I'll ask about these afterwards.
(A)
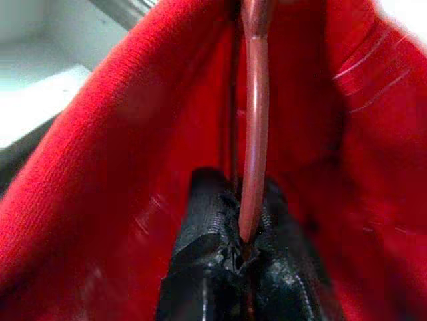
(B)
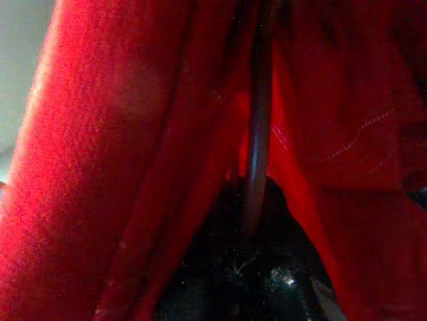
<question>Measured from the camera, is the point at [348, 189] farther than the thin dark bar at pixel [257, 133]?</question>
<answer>yes</answer>
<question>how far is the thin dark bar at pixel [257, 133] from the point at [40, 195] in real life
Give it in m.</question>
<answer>0.050</answer>
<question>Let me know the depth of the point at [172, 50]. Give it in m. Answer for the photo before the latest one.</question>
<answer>0.073</answer>
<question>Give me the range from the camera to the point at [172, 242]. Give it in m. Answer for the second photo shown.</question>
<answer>0.065</answer>
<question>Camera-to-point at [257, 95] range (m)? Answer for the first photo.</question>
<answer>0.063</answer>
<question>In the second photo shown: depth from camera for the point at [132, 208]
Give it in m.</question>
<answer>0.060</answer>
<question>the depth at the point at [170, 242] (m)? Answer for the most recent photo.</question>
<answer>0.064</answer>
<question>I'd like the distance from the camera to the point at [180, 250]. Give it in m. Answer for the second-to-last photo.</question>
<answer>0.061</answer>
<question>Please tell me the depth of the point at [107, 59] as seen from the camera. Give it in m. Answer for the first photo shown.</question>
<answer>0.068</answer>
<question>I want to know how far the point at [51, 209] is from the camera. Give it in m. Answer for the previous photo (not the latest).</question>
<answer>0.069</answer>
